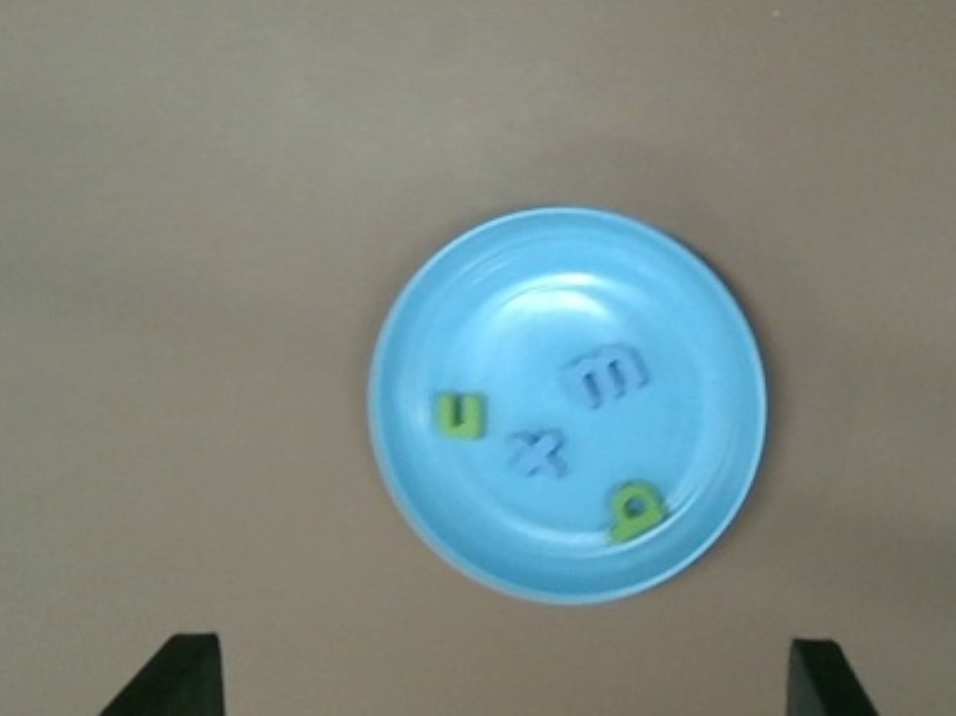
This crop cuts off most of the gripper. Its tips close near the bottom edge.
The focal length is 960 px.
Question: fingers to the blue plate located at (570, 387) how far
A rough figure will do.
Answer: 33 cm

